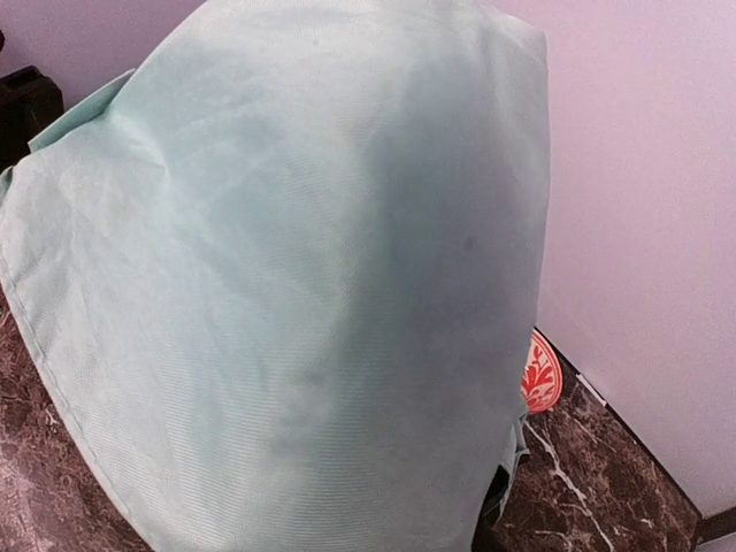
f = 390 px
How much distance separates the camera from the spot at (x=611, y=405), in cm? roughly 46.8 centimetres
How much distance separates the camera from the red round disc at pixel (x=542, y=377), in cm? roughly 39.3 centimetres
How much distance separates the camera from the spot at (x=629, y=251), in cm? roughly 39.6 centimetres
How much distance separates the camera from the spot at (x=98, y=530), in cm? roughly 20.9 centimetres
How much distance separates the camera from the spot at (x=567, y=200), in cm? roughly 43.7 centimetres
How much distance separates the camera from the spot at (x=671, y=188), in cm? roughly 33.6 centimetres
